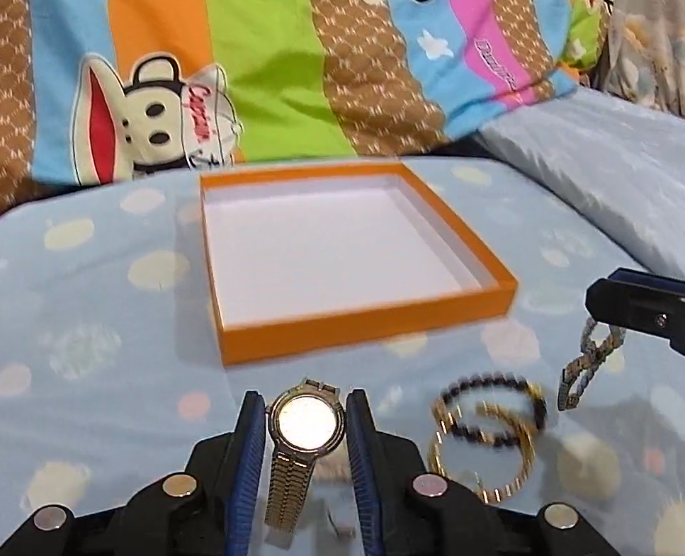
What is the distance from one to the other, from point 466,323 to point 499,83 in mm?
524

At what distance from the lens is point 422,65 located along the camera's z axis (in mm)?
603

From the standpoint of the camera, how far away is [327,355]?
26.5cm

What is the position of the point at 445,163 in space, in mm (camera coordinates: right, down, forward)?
(131, -144, 527)

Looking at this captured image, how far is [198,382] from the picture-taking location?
239 millimetres

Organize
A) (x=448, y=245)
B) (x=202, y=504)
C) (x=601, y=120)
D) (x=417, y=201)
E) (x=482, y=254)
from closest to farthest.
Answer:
(x=202, y=504) → (x=482, y=254) → (x=448, y=245) → (x=417, y=201) → (x=601, y=120)

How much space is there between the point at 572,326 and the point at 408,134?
361 mm

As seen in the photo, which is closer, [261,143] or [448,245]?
[448,245]

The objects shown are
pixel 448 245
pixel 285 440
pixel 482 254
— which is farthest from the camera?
pixel 448 245

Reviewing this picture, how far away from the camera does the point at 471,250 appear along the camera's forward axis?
0.343 meters

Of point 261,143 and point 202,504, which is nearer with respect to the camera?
point 202,504

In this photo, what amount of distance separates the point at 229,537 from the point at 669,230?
0.525 metres

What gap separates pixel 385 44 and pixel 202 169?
0.335 metres

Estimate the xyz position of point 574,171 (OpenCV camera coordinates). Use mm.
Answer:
(291, -132, 478)

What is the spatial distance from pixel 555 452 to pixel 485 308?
111 millimetres

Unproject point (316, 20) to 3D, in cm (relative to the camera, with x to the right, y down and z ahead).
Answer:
(-2.8, -36.0, 53.2)

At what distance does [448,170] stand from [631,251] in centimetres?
23.9

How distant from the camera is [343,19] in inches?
21.78

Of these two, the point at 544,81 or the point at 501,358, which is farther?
the point at 544,81

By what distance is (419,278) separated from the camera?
336 millimetres

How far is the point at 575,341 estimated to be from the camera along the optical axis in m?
0.293

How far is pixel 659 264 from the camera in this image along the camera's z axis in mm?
368

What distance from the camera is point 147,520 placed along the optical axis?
5.8 centimetres
